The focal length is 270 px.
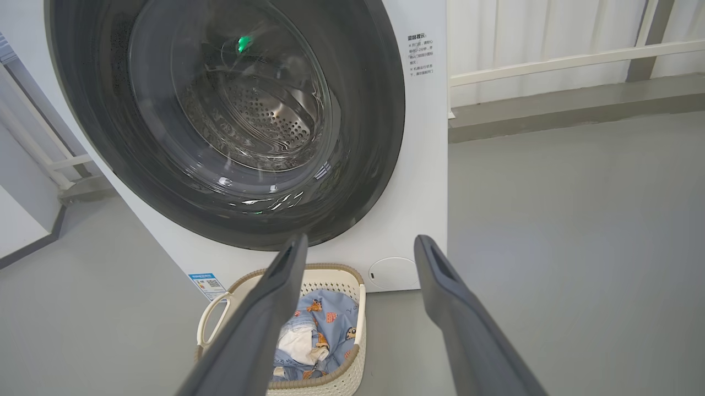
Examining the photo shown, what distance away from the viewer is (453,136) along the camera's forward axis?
1.061 metres

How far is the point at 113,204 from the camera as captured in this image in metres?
1.325

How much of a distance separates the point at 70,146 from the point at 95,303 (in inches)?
39.68

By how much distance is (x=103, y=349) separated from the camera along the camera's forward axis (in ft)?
2.061

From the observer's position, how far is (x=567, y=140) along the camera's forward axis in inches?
37.04

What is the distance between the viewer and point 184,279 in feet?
2.536

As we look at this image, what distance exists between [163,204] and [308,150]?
253mm

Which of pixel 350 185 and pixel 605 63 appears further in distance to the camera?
pixel 605 63

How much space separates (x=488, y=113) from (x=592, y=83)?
494 mm

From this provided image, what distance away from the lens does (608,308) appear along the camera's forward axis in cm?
46.5

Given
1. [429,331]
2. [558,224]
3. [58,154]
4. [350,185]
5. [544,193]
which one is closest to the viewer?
[350,185]

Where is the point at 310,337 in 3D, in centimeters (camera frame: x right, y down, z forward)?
(-6.7, 23.8, 45.9)

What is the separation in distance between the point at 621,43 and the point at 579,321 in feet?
3.769

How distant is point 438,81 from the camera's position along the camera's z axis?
1.061 ft

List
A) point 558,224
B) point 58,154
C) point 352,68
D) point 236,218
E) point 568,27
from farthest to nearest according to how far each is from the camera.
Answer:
point 58,154, point 568,27, point 558,224, point 236,218, point 352,68

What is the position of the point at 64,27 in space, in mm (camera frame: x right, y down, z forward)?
(-335, -199, 296)

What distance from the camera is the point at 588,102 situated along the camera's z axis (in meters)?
1.013

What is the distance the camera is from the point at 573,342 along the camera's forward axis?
435 millimetres

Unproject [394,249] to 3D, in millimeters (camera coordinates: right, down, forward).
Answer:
(80, 95, 495)

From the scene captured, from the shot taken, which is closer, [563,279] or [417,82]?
[417,82]

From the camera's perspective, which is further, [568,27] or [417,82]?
[568,27]

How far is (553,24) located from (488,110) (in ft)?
1.182

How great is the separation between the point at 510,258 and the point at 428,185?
1.119ft
